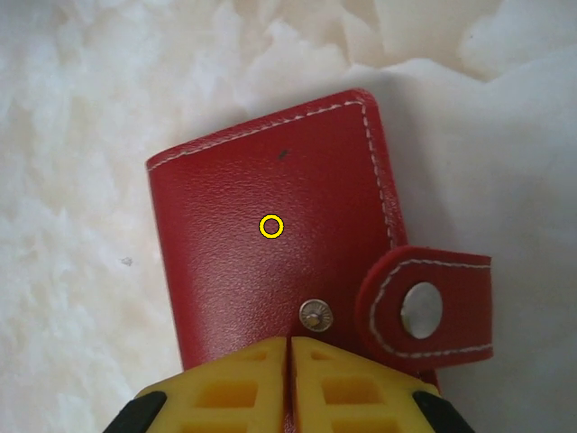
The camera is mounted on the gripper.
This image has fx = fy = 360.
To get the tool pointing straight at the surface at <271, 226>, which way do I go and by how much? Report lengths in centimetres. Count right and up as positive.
(-0.5, 3.1)

